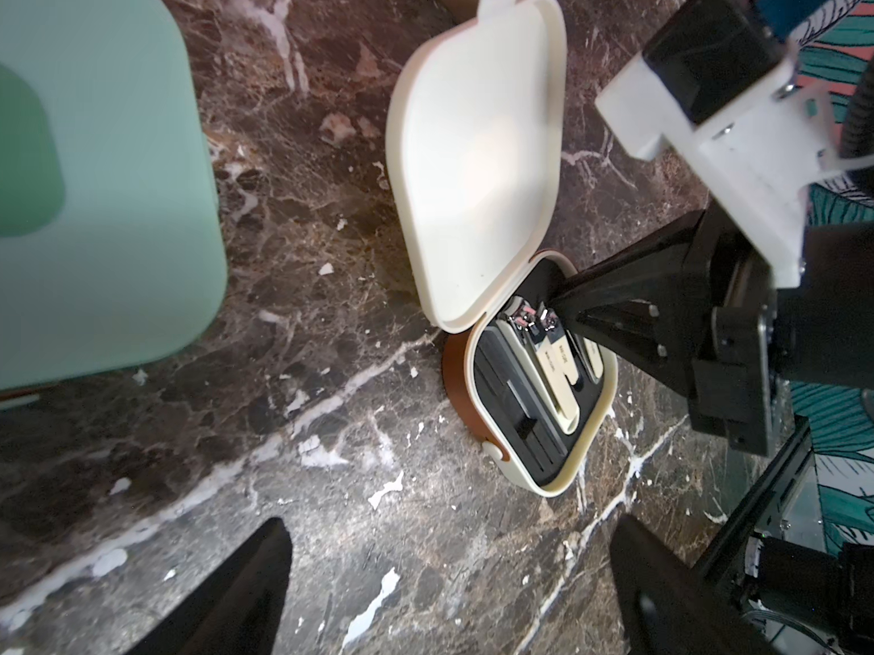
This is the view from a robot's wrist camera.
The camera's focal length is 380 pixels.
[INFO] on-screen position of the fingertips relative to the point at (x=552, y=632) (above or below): above
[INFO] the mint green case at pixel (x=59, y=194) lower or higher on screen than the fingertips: higher
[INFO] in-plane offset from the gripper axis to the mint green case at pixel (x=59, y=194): left 9.6 cm; up 7.1 cm
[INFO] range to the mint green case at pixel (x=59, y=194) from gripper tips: 12.5 cm
